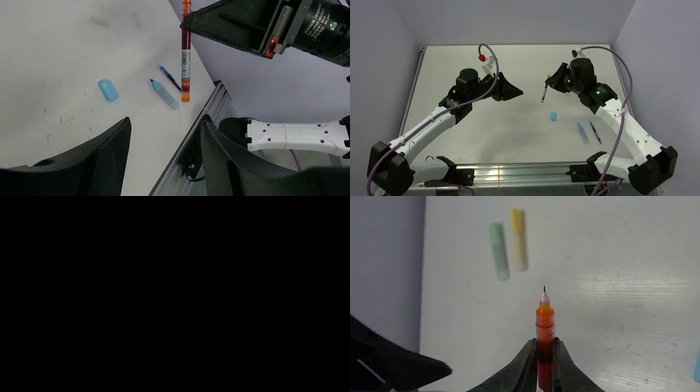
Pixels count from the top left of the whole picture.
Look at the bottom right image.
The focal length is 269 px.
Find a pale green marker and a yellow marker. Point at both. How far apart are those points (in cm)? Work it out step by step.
Pale green marker: pixel (499, 249), depth ≈ 53.3 cm
Yellow marker: pixel (517, 230), depth ≈ 49.8 cm
Difference in the image plane ≈ 5.0 cm
Depth difference = 53.3 - 49.8 = 3.5 cm
Straight-line distance = √(difference in the image plane² + depth difference²) = √(5.0² + 3.5²) = 6.1 cm
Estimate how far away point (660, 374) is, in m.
0.351
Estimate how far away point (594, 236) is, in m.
0.412
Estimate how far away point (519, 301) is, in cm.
51.2
